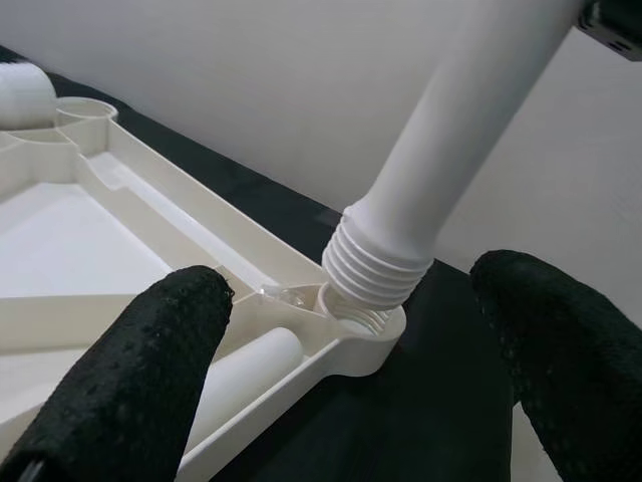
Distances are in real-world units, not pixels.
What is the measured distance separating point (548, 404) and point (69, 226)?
345 mm

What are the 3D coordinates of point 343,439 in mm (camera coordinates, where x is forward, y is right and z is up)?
(228, 11, -111)

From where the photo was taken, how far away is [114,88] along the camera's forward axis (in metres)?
0.539

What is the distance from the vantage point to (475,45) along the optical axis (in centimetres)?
15.7

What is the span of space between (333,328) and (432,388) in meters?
0.096

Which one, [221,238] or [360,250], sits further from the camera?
[221,238]

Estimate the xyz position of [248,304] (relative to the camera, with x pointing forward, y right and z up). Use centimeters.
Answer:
(24.6, -4.5, -3.8)

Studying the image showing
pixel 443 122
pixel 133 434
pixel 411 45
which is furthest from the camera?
pixel 411 45

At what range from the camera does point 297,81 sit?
43.7 centimetres

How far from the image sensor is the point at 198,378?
0.257 feet

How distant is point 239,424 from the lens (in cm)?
17.7

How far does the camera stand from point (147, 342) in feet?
0.216

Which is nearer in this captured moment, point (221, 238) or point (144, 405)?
point (144, 405)

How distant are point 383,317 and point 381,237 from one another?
0.071 metres

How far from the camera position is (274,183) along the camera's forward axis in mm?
493

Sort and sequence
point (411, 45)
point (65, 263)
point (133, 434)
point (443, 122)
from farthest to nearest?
point (411, 45), point (65, 263), point (443, 122), point (133, 434)

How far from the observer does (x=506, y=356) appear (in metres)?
0.084

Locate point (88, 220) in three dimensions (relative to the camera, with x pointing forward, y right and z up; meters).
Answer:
(0.329, -0.190, 0.016)

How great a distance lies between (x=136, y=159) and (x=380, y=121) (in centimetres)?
24.2

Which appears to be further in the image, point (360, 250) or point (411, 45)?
point (411, 45)

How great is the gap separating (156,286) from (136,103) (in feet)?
1.747

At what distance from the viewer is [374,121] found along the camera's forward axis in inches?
16.58

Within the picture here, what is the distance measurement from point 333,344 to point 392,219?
8.5 centimetres
